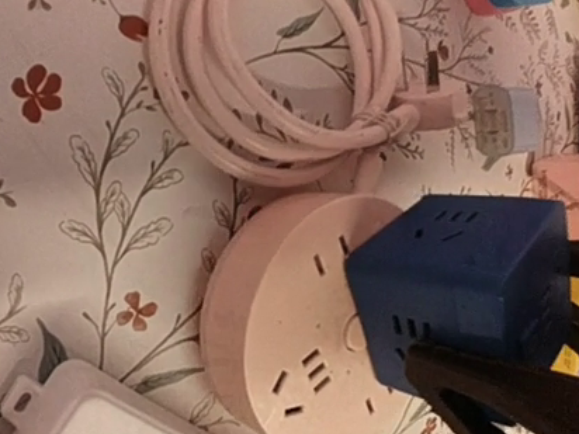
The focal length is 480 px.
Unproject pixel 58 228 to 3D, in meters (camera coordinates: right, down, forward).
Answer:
(-0.072, 0.003, 0.137)

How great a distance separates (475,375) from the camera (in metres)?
0.124

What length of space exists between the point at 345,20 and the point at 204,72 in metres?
0.078

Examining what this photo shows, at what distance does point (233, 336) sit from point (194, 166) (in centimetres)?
6.1

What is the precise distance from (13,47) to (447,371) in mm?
164

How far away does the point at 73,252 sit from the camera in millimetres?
141

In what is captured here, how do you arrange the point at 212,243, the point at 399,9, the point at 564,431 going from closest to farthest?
the point at 564,431, the point at 212,243, the point at 399,9

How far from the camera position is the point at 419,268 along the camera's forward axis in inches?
5.65

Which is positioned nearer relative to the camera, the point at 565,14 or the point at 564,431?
the point at 564,431

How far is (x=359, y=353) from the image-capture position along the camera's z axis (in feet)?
0.578

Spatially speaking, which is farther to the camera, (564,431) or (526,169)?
(526,169)

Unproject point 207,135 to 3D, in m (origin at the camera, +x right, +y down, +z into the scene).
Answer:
(-0.029, -0.029, 0.167)

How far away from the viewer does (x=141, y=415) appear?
126 mm

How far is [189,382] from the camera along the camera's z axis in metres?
0.169

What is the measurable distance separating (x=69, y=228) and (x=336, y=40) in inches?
5.37

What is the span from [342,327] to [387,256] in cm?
3.4

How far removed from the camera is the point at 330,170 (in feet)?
0.642

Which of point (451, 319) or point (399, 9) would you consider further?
point (399, 9)

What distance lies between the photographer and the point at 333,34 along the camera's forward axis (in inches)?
7.91

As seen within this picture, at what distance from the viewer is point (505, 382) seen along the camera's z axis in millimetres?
117

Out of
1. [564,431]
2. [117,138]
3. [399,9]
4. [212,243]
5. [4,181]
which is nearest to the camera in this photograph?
[564,431]

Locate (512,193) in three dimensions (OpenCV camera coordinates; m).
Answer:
(0.155, -0.019, 0.311)

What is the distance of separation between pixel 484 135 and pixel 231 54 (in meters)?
0.172
